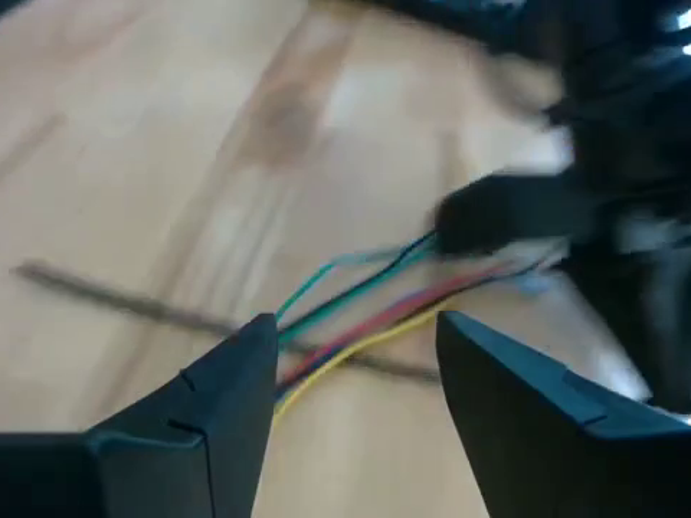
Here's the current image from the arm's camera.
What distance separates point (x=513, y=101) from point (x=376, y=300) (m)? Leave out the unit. 0.23
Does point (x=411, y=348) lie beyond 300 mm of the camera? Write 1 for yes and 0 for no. 0
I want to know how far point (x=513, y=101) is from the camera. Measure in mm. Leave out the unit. 355
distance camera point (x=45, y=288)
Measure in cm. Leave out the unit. 17
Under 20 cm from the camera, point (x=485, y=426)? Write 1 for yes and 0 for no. 1
